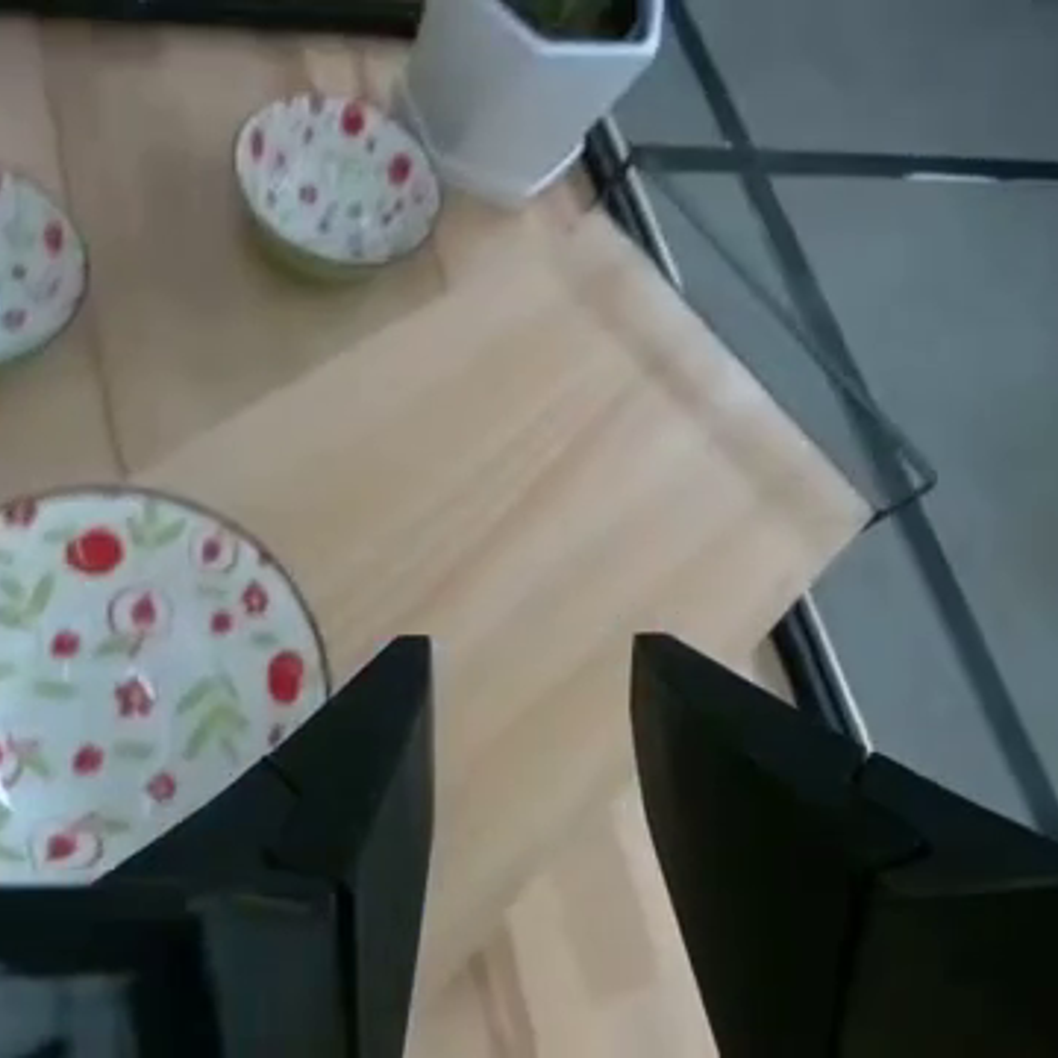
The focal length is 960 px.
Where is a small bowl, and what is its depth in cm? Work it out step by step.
Position in the image: (339, 189)
Opposite edges: (294, 98), (378, 266)
Span in the image = sqrt((378 - 294)**2 + (266 - 98)**2) = 188 px
True span ~ 11.3 cm
Distance from the camera = focal length * true span / span in the image = 960 * 11.3 / 188 = 57.7 cm
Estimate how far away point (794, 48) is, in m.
2.392
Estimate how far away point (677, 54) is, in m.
2.226
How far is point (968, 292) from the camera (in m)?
2.223
